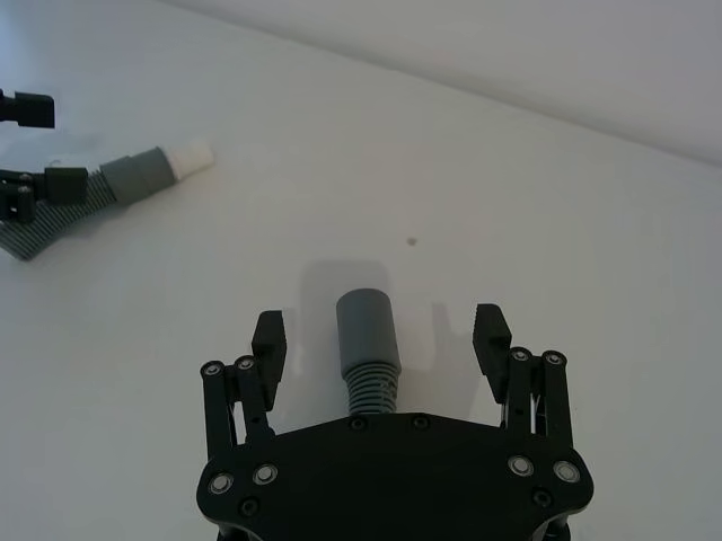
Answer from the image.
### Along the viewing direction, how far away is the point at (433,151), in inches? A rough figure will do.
About 12 in.

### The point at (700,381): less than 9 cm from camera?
No.

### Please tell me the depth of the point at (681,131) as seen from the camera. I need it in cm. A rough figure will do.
30 cm from the camera.

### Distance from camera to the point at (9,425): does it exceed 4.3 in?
Yes.

